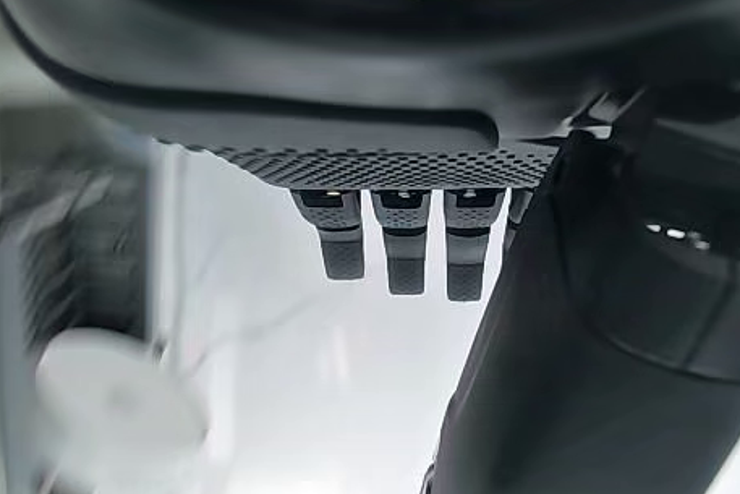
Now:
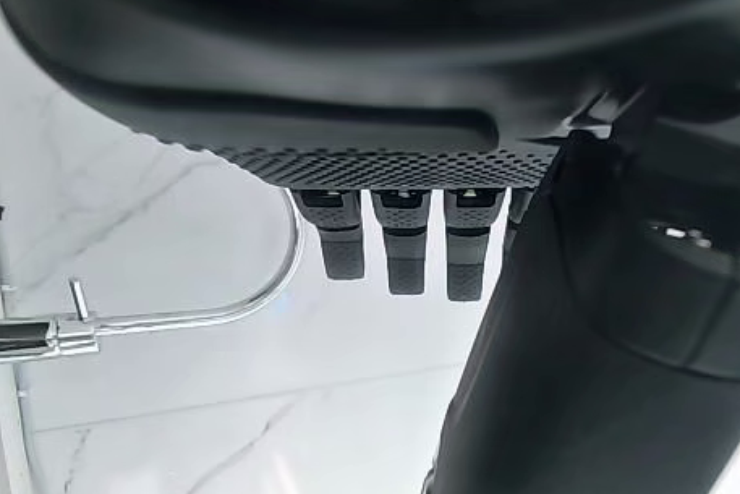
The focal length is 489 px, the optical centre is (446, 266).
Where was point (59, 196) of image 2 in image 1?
hidden
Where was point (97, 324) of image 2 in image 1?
hidden
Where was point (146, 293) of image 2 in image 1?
hidden
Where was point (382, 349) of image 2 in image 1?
hidden
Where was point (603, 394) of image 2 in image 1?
on the gripper
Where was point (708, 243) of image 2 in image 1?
on the gripper
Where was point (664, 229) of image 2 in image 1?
on the gripper
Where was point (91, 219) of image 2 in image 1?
hidden
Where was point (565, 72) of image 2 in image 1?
on the gripper
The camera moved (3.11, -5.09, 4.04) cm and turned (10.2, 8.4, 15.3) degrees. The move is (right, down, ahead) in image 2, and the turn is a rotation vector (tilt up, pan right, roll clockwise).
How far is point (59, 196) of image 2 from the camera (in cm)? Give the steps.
Match in image 1: hidden, so can't triangulate
Estimated depth: about 55.7 cm
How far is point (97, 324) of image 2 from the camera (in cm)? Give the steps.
Match in image 1: hidden, so can't triangulate
Estimated depth: about 48.4 cm
